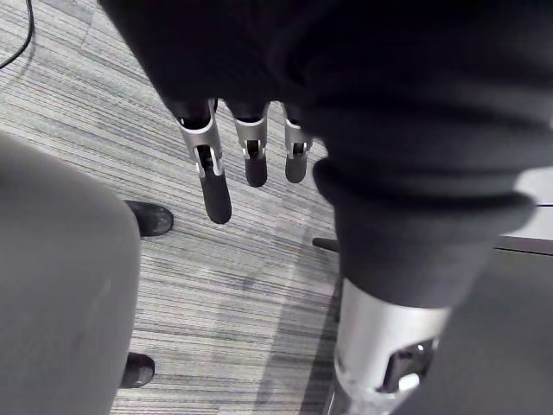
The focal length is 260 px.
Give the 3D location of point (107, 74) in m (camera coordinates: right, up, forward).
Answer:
(-0.327, 0.261, 0.485)

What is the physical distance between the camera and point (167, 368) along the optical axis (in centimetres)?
55.1

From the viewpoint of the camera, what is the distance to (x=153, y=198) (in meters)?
0.520

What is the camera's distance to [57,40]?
0.459 metres

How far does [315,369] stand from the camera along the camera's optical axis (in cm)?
71.6

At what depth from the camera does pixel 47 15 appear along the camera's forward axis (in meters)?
0.454

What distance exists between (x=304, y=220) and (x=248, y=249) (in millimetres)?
162

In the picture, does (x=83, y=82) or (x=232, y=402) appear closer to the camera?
(x=83, y=82)

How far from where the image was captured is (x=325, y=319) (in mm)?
719

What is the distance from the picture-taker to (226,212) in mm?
161

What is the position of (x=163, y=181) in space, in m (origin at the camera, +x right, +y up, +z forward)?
(-0.241, 0.069, 0.524)

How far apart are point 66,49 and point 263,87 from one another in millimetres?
611

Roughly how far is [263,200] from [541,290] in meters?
0.483

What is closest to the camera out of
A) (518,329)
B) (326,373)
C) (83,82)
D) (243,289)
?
(518,329)

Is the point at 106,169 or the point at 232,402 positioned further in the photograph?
the point at 232,402

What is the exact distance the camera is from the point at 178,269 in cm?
54.7

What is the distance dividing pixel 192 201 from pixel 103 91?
0.828 feet

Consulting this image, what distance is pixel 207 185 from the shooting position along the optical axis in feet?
0.479

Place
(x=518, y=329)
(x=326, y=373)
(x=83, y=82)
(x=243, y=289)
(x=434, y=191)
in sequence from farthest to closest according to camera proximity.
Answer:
(x=326, y=373) > (x=243, y=289) > (x=83, y=82) > (x=518, y=329) > (x=434, y=191)

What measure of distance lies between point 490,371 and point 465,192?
33.2 centimetres

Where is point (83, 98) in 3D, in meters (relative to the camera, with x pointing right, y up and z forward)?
(-0.362, 0.210, 0.472)

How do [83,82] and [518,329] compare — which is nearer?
[518,329]

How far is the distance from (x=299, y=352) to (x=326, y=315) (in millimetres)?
119
